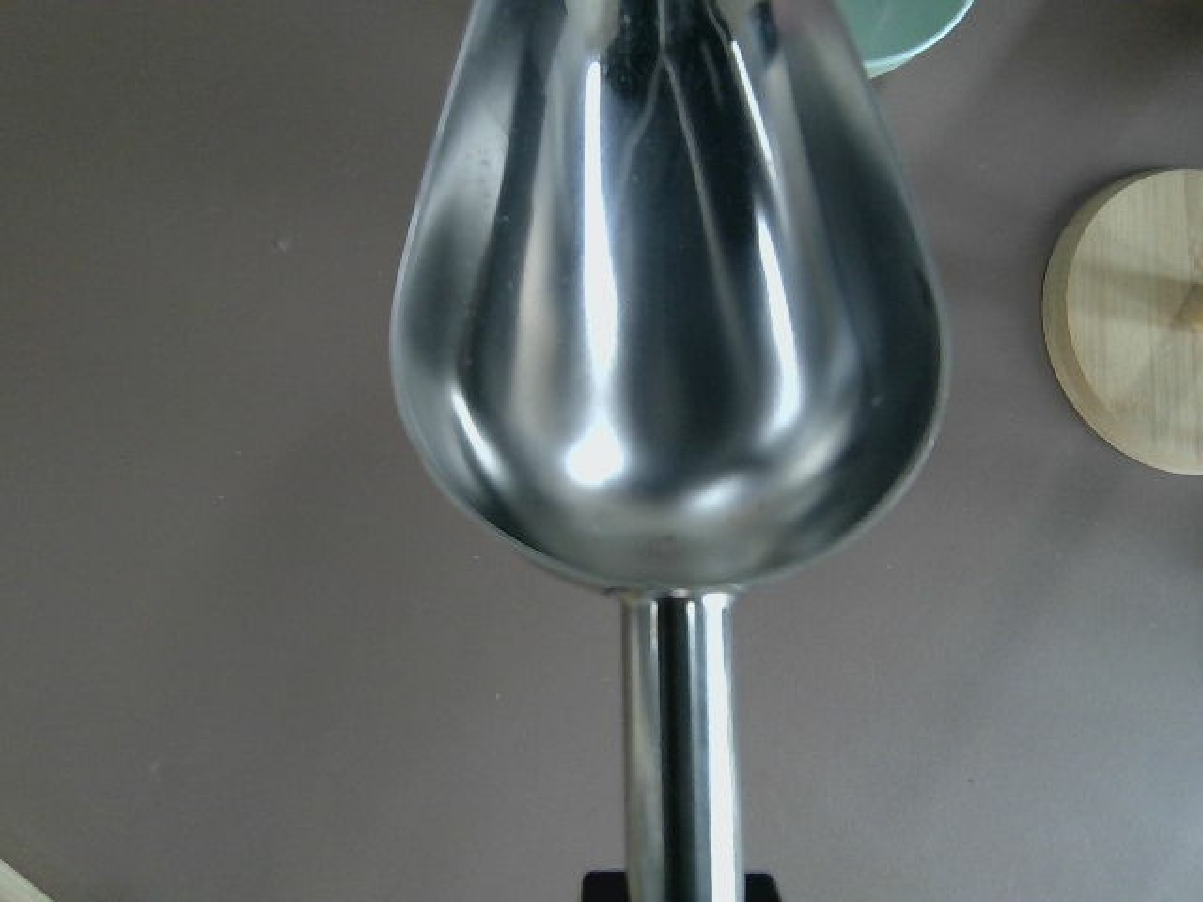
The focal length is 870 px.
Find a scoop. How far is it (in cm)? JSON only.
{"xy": [668, 282], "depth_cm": 14.2}
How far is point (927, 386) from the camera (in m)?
0.19
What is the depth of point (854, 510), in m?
0.15
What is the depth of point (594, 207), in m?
0.14
